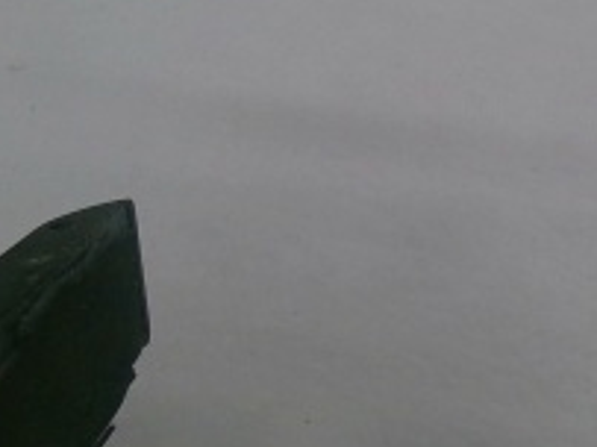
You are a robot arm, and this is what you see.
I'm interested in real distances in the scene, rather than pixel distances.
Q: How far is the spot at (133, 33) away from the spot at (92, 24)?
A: 1.1 cm.
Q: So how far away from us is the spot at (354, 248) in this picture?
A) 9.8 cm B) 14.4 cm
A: B) 14.4 cm
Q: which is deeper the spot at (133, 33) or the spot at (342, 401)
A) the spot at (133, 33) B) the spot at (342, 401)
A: A) the spot at (133, 33)
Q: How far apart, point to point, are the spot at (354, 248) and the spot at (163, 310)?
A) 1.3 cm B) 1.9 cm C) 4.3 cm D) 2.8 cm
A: C) 4.3 cm
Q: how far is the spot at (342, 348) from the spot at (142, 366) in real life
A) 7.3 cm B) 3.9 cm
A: B) 3.9 cm
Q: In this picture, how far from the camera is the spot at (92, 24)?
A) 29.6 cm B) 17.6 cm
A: B) 17.6 cm
